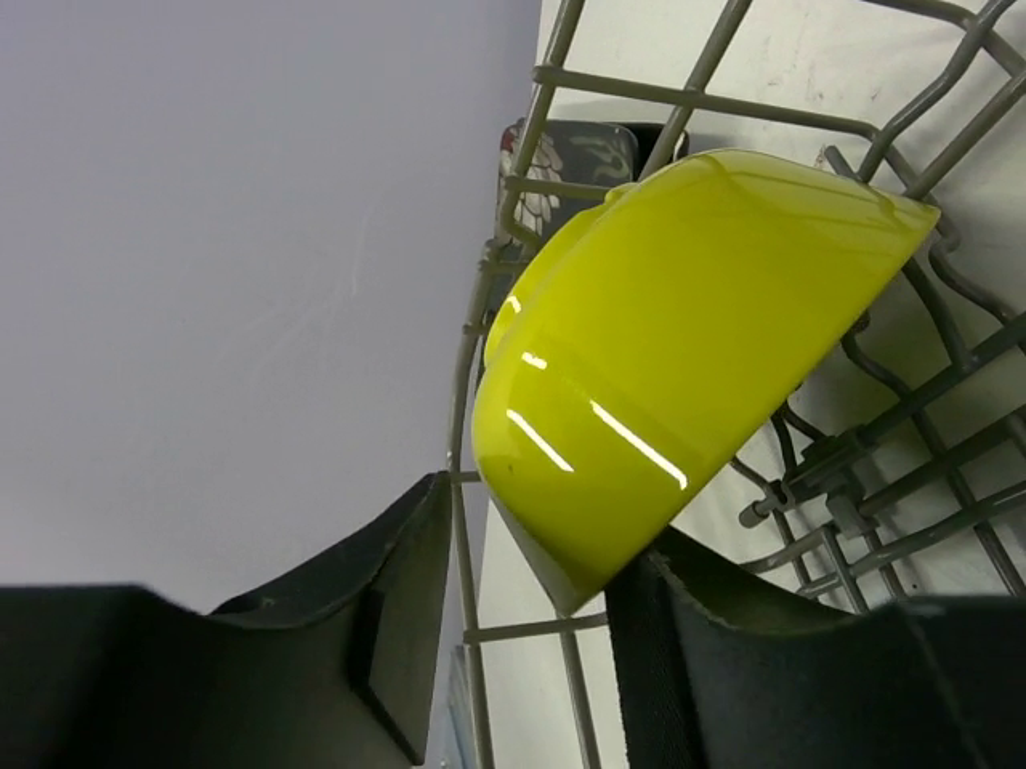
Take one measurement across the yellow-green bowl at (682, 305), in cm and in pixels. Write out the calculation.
Physical size ≈ 8.0 cm
Opposite edges: (497, 501), (810, 168)
Apparent size = √((810 − 497)² + (501 − 168)²) = 457 px
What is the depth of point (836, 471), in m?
0.168
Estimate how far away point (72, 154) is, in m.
0.425
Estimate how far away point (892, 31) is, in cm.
16.3
